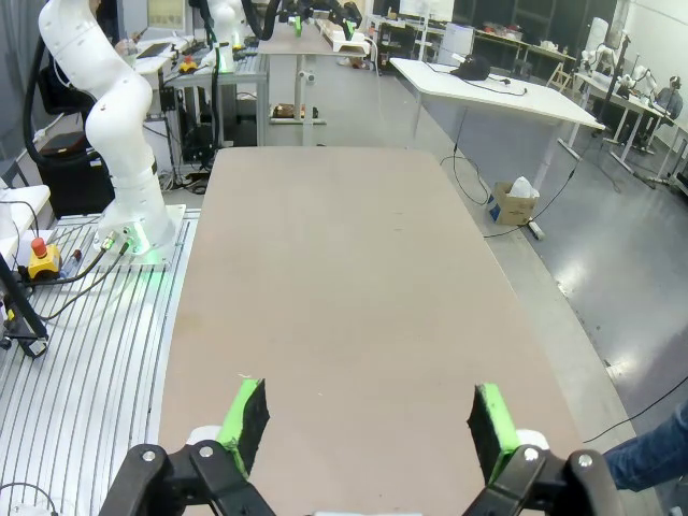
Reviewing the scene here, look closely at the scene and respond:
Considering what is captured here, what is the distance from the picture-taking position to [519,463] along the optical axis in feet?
0.264

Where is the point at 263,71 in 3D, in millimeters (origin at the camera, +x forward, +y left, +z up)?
(2076, 479, 1201)

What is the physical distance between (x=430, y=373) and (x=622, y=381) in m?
1.714

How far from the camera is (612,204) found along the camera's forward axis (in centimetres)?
285.0

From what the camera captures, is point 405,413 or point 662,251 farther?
point 662,251

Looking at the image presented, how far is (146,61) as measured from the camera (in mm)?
2042

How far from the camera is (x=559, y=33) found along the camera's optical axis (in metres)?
5.103

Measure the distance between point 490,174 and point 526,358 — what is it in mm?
2600

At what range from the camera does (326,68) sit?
15.497 feet

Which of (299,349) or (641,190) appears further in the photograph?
(641,190)

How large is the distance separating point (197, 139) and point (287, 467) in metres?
2.482

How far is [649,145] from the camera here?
4.389 m

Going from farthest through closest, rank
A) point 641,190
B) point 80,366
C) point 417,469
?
point 641,190 → point 80,366 → point 417,469

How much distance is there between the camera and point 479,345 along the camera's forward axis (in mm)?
587

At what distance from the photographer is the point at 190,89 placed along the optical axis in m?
2.275

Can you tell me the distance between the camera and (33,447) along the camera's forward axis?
0.488 metres

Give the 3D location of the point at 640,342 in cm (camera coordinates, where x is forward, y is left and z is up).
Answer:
(174.0, -173.5, -42.3)

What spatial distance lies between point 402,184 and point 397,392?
0.558m

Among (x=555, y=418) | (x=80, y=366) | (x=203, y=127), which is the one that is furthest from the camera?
(x=203, y=127)

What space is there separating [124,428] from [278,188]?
0.604m

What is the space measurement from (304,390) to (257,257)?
282 millimetres

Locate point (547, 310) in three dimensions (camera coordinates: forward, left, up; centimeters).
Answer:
(187.6, -111.1, -21.8)

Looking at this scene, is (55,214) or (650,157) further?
(650,157)
